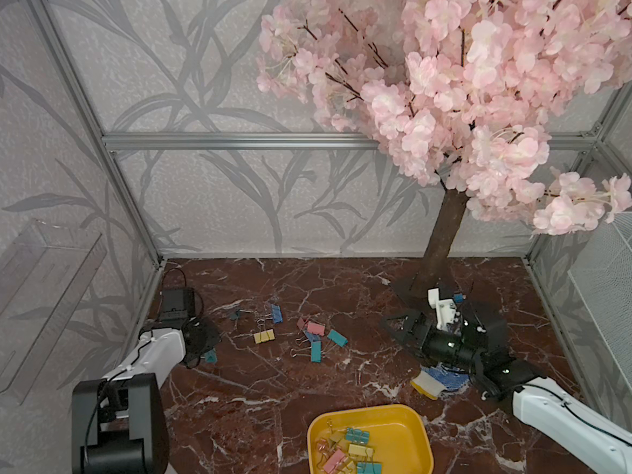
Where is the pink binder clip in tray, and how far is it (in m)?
(337, 456), 0.824 m
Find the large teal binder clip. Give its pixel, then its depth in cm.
(333, 335), 104.3 cm
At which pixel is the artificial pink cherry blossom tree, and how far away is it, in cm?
(448, 78), 48.1 cm
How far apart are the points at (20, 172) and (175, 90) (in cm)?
35.7
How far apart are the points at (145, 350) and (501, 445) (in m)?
0.753
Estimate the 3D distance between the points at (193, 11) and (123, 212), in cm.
55.3
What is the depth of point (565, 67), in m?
0.510
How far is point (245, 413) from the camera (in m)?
0.917
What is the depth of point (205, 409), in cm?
92.0
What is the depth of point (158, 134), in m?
0.956
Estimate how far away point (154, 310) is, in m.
1.116
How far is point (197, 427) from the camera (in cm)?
89.3
